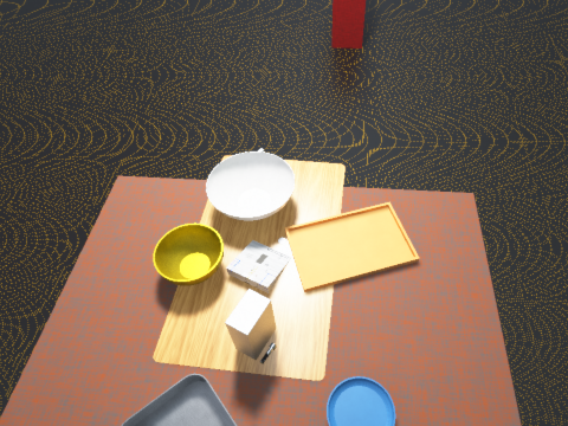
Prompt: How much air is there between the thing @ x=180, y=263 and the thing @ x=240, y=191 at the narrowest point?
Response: Approximately 5 cm.

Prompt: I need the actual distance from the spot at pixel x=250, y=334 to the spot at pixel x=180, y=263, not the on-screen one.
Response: Approximately 36 cm.

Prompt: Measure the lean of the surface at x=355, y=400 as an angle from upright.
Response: Approximately 90°.

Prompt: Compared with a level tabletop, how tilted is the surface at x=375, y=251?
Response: Approximately 0°.

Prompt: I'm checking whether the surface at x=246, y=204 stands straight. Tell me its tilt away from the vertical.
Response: Approximately 89°.

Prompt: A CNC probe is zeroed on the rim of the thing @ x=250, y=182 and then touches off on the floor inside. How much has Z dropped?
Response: Approximately 8 cm.

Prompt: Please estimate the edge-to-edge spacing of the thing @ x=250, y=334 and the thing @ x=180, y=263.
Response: Approximately 14 cm.

